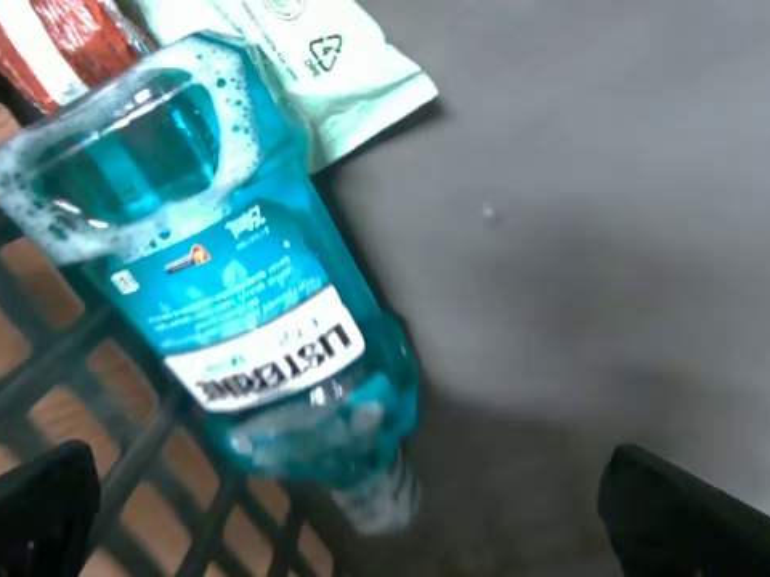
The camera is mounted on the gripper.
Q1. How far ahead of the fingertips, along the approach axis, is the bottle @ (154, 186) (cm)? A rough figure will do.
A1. around 6 centimeters

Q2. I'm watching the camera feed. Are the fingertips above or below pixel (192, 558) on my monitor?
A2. above

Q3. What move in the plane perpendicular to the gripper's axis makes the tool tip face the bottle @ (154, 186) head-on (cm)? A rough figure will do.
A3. 5 centimeters left; 4 centimeters up

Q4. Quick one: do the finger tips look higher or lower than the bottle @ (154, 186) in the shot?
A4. lower

